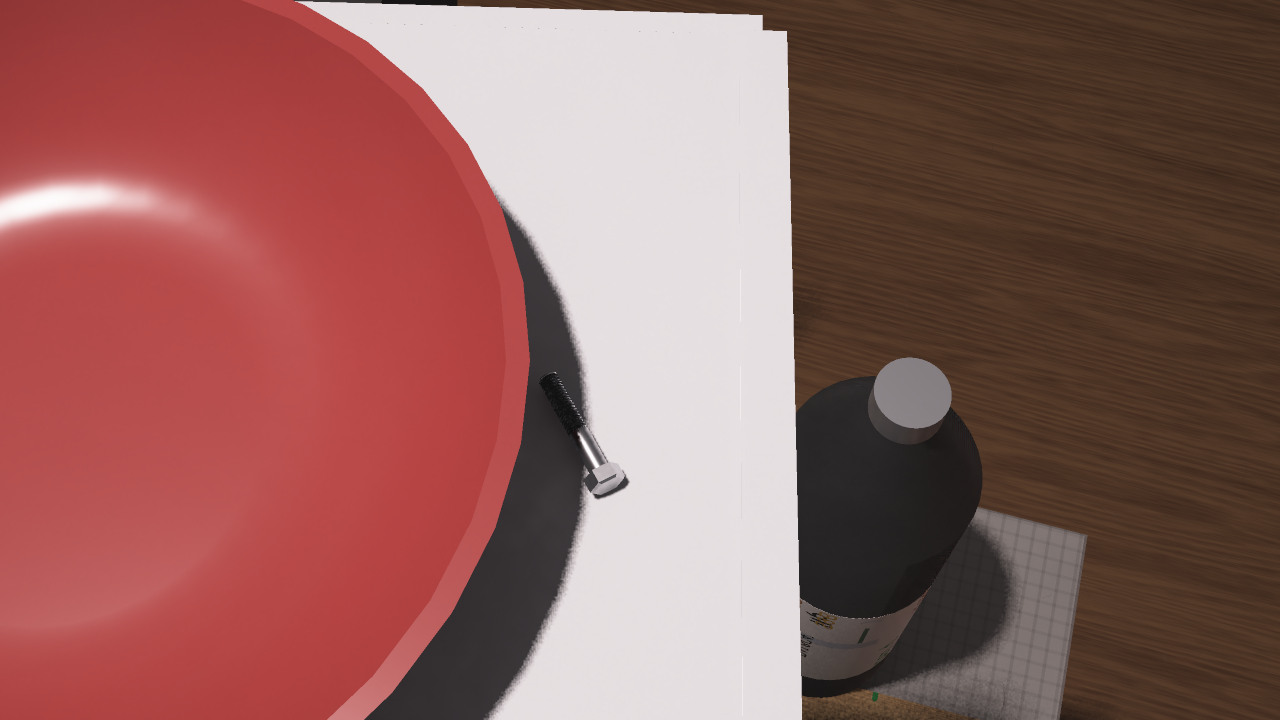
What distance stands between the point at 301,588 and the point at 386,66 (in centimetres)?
7.2

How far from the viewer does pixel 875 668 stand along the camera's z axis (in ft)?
2.724

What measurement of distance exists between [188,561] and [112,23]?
0.261ft

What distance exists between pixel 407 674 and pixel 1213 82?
2.158m

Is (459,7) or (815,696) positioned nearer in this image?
(459,7)

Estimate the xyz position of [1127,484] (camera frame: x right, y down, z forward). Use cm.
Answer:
(59.9, 15.3, 187.9)

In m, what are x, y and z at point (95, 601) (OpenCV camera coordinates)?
(-0.072, 0.032, 0.201)

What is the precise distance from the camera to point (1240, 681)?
5.821ft

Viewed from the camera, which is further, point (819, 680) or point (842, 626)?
point (819, 680)

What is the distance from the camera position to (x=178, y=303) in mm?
220

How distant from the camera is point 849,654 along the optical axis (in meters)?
0.768

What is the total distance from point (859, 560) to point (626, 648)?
44.9 centimetres

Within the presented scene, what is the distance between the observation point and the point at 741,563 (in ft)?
0.685

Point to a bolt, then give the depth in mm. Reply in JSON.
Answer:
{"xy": [581, 438], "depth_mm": 212}

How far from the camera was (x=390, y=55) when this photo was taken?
245mm

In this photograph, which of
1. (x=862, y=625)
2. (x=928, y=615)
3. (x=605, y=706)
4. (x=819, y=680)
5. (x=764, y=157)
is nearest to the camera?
(x=605, y=706)

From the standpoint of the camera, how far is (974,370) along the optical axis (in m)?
1.943

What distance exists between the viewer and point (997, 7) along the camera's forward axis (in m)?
2.196
